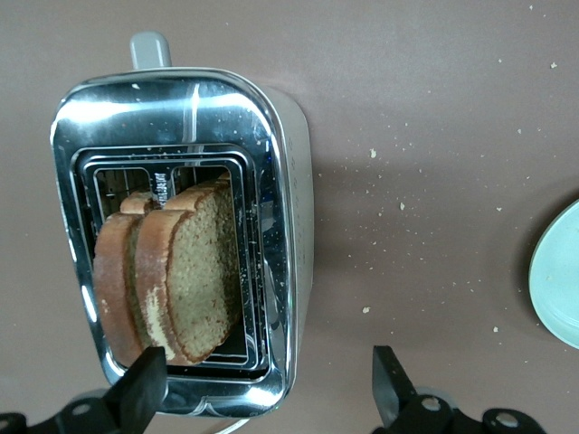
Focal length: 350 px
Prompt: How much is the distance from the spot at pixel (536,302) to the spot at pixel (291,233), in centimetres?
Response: 31.3cm

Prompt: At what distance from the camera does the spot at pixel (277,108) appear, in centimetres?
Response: 21.4cm

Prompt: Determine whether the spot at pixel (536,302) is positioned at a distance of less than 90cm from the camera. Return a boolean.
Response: true

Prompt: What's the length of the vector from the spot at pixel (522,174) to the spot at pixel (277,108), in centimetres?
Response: 28.4cm

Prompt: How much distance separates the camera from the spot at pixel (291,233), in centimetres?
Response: 22.5cm

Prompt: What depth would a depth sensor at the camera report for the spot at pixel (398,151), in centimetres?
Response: 36.5cm

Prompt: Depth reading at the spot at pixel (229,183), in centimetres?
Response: 24.6cm

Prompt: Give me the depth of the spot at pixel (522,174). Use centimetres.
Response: 35.6cm

